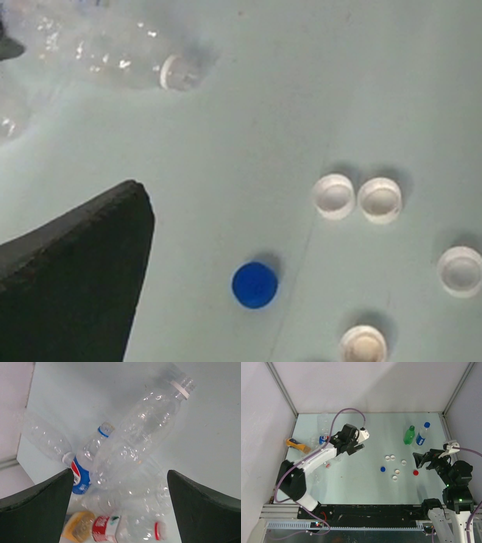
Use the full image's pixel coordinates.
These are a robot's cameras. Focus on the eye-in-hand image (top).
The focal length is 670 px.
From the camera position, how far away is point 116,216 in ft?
0.44

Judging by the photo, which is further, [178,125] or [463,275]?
[178,125]

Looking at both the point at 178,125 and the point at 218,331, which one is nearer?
the point at 218,331

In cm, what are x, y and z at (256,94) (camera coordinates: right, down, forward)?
(1.4, -7.3, 56.5)

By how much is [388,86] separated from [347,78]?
0.121ft

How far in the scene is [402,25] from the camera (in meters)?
0.55

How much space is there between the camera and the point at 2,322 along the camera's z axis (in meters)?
0.10

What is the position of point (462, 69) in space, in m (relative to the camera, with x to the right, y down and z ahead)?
(0.175, -0.088, 0.509)

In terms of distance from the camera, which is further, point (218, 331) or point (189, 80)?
point (189, 80)

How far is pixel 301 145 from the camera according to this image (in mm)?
526

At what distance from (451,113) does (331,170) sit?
0.10 meters

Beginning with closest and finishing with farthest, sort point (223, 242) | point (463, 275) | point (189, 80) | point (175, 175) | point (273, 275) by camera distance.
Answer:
point (463, 275) → point (273, 275) → point (223, 242) → point (175, 175) → point (189, 80)

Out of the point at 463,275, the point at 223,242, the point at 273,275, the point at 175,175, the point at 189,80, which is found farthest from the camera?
the point at 189,80

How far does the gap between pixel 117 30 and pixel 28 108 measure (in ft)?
0.35

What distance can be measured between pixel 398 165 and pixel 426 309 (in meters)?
0.11

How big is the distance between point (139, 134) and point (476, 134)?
0.914 ft

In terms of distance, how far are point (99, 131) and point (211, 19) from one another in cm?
14.3

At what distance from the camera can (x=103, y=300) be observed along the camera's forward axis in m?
0.13

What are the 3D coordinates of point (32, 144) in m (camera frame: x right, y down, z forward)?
(-0.178, -0.034, 0.620)

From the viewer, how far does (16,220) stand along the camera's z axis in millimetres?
584

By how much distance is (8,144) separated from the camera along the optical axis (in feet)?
2.07

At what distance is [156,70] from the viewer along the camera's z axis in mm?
614

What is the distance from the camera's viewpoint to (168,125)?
0.58m
